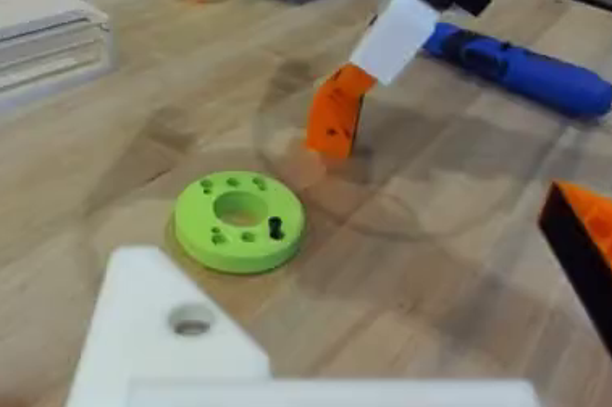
The breadth of the green disc is about 9cm.
Measured from the camera, the farther of the screwdriver and the green disc is the screwdriver.
